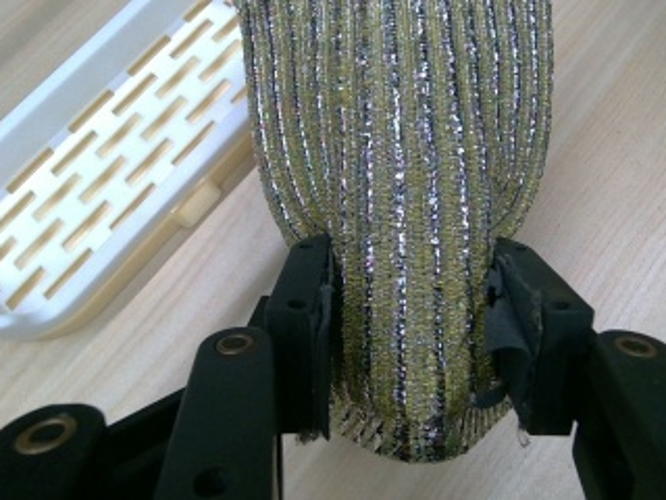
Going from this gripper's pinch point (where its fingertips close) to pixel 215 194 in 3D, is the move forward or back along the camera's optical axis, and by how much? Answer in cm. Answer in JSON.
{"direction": "forward", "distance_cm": 6.4}

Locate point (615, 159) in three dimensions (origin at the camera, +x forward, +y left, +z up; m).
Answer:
(0.157, -0.104, 0.033)

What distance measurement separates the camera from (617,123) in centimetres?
16.1

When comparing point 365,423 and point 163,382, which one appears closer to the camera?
point 365,423

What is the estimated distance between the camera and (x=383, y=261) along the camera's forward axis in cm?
8.6

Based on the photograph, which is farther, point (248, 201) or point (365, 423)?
point (248, 201)

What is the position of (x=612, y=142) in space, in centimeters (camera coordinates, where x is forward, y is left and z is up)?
(15.9, -10.4, 4.0)

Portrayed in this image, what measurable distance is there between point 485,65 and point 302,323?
6.3 cm

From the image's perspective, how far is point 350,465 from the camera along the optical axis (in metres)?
0.146

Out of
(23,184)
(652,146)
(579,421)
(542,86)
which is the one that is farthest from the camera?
(23,184)

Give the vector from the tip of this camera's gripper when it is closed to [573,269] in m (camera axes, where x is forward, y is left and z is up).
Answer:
(0.038, -0.063, 0.000)

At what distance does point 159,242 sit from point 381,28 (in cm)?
12.0

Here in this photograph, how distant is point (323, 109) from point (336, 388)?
57mm

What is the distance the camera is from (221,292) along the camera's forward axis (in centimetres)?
16.7

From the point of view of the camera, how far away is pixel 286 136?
99mm

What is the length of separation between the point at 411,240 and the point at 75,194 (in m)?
0.142

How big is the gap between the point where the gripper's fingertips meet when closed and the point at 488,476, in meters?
0.076

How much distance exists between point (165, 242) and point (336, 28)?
0.113 meters

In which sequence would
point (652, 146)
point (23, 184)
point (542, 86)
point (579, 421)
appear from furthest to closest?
point (23, 184), point (652, 146), point (542, 86), point (579, 421)

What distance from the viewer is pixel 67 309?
0.160m

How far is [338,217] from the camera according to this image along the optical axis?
9.2cm

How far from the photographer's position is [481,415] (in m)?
0.087

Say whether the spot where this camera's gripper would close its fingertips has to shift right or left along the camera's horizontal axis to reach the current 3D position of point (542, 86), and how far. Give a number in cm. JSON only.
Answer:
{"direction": "right", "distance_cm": 2.7}

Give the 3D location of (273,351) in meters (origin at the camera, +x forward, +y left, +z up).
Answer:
(0.076, 0.010, -0.017)

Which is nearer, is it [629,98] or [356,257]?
[356,257]

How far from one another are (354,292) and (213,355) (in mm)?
30

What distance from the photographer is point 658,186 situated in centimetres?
15.2
